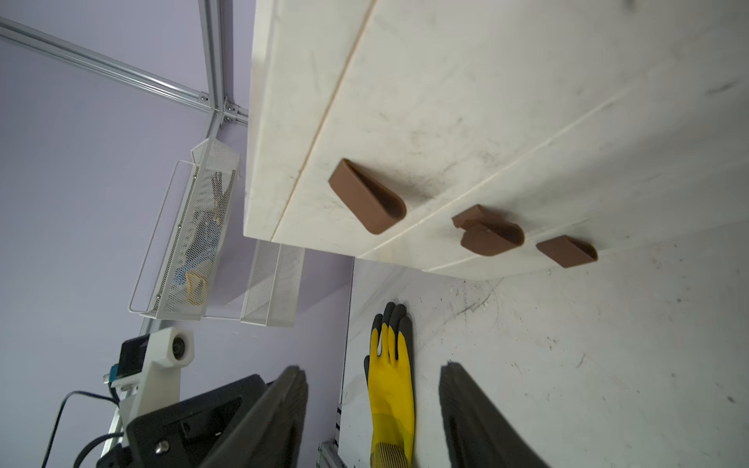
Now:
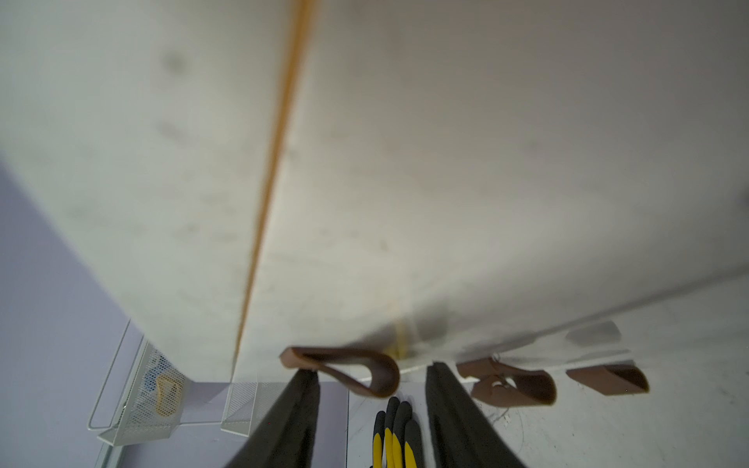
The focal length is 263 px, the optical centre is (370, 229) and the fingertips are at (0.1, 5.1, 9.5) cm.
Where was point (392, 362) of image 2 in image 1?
[403, 204]
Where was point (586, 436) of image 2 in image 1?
[545, 307]
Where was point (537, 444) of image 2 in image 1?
[507, 319]
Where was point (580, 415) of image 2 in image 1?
[544, 291]
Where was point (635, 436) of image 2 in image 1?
[582, 300]
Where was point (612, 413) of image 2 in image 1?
[568, 288]
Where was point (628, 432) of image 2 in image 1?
[577, 298]
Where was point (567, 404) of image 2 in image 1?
[535, 283]
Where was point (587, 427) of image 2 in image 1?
[548, 300]
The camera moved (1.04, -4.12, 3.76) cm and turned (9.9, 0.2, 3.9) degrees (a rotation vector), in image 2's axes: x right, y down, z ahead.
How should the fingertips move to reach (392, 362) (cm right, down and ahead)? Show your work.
Match in image 1: (403, 204)
Lens distortion: small, but non-square pixels can throw off triangulation
Estimated depth ≈ 9.5 cm
Right of the camera ≈ 0.8 cm
Down from the camera ≈ 4.5 cm
From the fingertips = (right, down, depth) − fingertips = (0.8, 4.5, 9.5) − (0.1, 5.1, 9.5) = (0.7, -0.6, 0.0) cm
Between the fingers? yes
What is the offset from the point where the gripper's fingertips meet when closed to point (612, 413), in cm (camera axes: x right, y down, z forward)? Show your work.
Match in image 1: (568, 288)
Lens distortion: small, but non-square pixels can throw off triangulation
Estimated depth ≈ 17.2 cm
Right of the camera ≈ 15.9 cm
Down from the camera ≈ 11.3 cm
From the fingertips = (right, down, depth) − fingertips = (15.9, 11.3, 17.2) − (0.1, 5.1, 9.5) = (15.8, 6.2, 7.7) cm
Between the fingers? no
